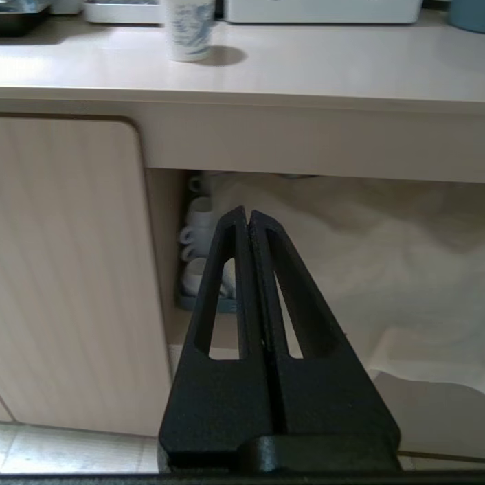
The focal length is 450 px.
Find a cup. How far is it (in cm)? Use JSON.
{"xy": [183, 12], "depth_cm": 51.2}
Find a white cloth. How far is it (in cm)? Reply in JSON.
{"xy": [466, 271], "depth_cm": 75.0}
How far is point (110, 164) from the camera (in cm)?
55.8
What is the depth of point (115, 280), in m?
0.702
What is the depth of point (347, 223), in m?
0.787
